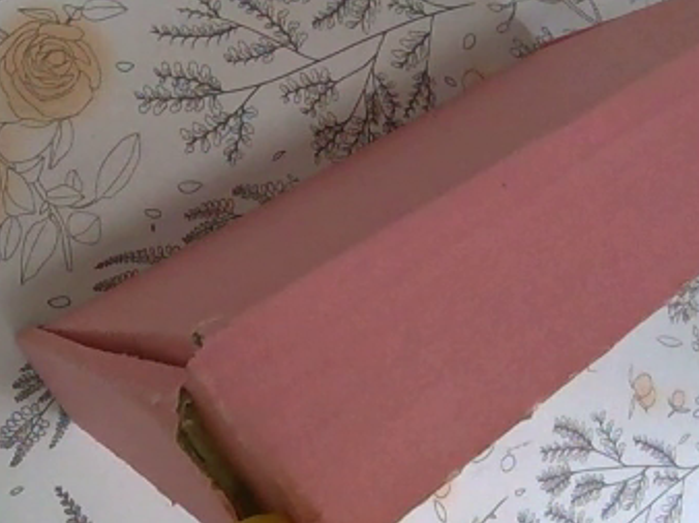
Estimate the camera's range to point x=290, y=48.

0.239 meters.

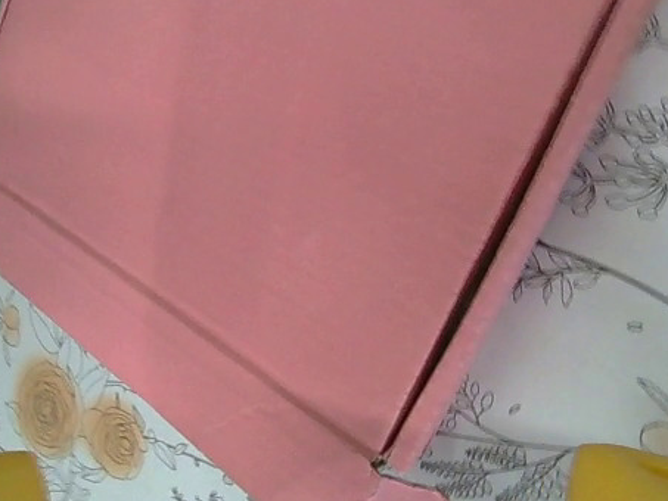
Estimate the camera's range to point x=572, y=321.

0.140 meters.

